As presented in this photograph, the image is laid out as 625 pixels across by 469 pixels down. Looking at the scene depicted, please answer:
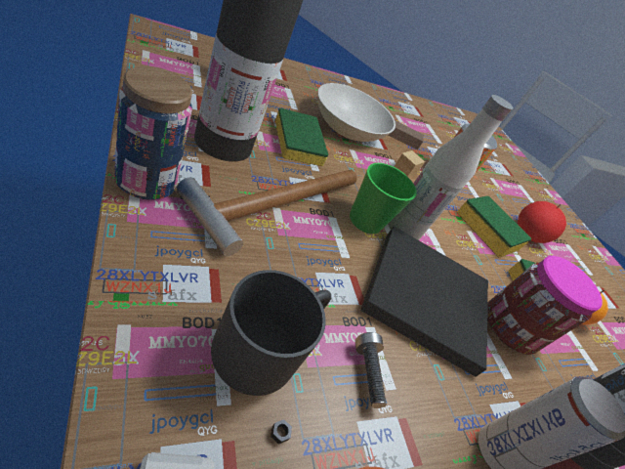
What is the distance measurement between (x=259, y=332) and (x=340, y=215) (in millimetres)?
248

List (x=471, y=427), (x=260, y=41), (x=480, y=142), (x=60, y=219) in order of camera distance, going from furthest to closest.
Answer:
(x=60, y=219)
(x=480, y=142)
(x=260, y=41)
(x=471, y=427)

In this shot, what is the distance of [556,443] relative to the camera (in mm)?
354

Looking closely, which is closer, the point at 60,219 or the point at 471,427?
the point at 471,427

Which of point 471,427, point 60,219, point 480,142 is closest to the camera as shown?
point 471,427

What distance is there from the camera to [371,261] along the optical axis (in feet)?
1.842

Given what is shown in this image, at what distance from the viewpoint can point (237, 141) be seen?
568 mm

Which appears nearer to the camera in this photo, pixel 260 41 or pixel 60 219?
pixel 260 41

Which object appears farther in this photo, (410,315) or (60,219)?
(60,219)

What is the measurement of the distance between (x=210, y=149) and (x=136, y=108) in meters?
0.181

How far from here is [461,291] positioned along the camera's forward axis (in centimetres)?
55.6

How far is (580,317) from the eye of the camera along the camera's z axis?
48.6cm

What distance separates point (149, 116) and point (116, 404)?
264mm

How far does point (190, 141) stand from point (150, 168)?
15.8 centimetres

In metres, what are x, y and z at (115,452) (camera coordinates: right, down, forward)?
(-0.149, 0.165, 0.305)

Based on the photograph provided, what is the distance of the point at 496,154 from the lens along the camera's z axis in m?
1.007

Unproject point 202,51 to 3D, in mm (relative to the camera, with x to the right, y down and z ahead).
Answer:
(-215, -358, 788)

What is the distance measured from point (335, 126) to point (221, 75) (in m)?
0.275

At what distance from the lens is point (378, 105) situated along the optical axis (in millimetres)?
824

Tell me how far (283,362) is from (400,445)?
164 mm

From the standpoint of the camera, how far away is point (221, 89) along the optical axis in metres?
0.515

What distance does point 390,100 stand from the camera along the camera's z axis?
984 millimetres

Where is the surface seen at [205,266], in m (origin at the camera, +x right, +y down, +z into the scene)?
(-0.119, 0.035, 0.451)
